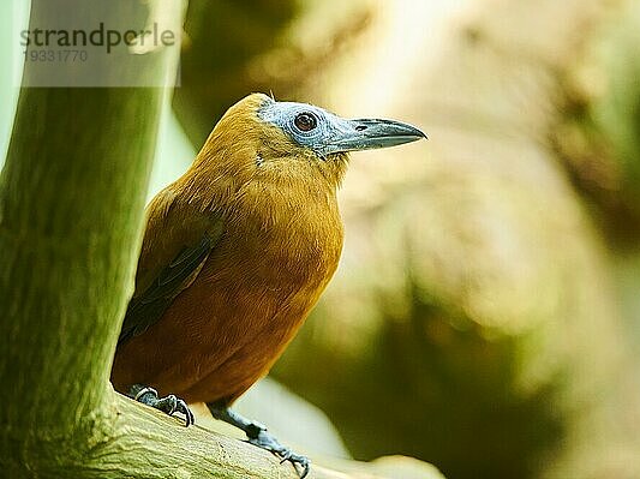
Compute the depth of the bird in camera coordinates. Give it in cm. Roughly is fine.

82 cm

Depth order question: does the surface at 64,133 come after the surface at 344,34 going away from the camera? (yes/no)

no

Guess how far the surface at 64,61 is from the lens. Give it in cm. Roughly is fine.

64 cm

